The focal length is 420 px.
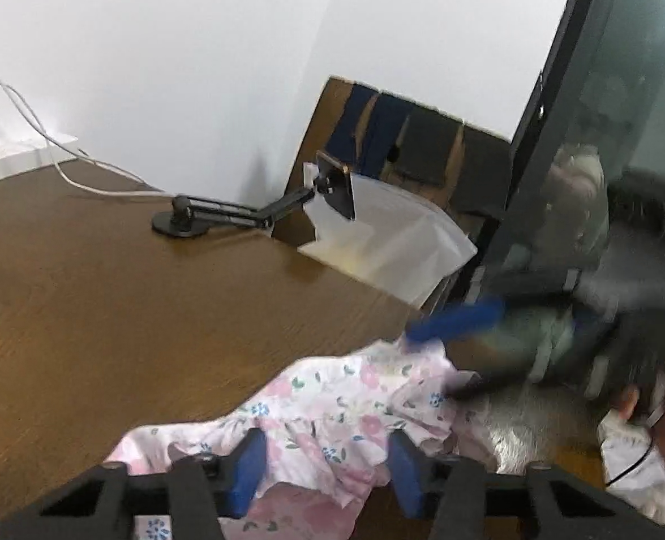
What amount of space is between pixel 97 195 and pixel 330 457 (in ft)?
1.36

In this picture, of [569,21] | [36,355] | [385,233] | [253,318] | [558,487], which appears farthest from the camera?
[569,21]

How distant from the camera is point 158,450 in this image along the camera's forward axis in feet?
0.51

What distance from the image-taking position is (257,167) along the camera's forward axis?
110.6cm

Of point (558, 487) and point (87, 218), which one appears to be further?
point (87, 218)

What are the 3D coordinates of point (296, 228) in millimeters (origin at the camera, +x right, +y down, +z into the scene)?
(-67, -79, 794)

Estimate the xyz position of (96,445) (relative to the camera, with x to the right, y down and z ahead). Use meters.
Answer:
(-0.123, 0.086, 0.180)

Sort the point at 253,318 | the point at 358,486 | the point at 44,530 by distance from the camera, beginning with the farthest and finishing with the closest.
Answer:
1. the point at 253,318
2. the point at 358,486
3. the point at 44,530

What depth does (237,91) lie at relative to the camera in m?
0.89

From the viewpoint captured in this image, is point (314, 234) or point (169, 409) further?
point (314, 234)

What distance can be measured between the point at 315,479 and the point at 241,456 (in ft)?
0.26

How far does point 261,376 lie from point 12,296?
0.20 metres

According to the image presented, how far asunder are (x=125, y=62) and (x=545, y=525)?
75.6 centimetres

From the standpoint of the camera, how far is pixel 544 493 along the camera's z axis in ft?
0.23

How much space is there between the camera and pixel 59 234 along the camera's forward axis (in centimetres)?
34.2

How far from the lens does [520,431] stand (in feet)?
0.94

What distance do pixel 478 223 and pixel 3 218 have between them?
2.382 feet

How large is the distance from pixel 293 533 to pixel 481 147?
756 millimetres

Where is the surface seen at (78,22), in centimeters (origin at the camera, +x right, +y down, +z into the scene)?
(-36.0, -38.3, 46.0)

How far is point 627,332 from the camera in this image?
0.531ft

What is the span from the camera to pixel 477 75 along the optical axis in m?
0.95

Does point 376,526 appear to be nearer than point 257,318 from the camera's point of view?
Yes

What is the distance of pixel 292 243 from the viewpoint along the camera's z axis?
0.81 metres
